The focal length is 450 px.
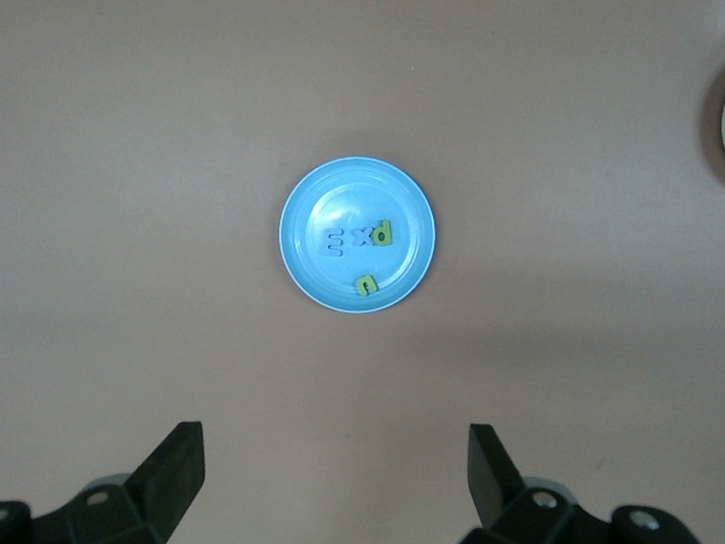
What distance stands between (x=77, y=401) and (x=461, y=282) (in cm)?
56.5

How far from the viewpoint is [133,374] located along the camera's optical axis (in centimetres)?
62.5

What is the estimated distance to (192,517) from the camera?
648 millimetres

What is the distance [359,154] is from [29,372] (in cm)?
55.3

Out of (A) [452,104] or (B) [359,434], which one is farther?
(B) [359,434]

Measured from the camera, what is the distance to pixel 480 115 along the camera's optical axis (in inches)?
22.83

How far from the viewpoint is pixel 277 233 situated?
1.970 feet

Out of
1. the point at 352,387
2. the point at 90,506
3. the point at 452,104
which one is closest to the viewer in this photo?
the point at 90,506

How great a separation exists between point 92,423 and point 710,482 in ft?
2.906

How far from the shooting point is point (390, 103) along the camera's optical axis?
0.580 metres

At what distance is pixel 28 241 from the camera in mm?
606

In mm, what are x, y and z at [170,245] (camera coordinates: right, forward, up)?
(-258, 604, 35)

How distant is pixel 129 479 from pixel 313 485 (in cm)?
58.3

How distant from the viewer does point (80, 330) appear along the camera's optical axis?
0.619m

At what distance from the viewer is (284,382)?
0.623m

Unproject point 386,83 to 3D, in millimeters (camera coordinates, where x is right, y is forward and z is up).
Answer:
(31, 577, 241)

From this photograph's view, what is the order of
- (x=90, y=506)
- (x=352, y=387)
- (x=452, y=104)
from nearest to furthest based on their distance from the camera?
1. (x=90, y=506)
2. (x=452, y=104)
3. (x=352, y=387)

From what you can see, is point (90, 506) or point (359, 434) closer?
point (90, 506)

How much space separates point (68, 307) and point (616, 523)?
695mm

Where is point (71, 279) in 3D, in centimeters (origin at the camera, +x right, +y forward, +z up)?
(-39.9, 61.2, -1.0)

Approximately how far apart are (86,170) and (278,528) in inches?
22.38

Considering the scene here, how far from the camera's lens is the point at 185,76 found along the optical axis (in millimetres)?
580
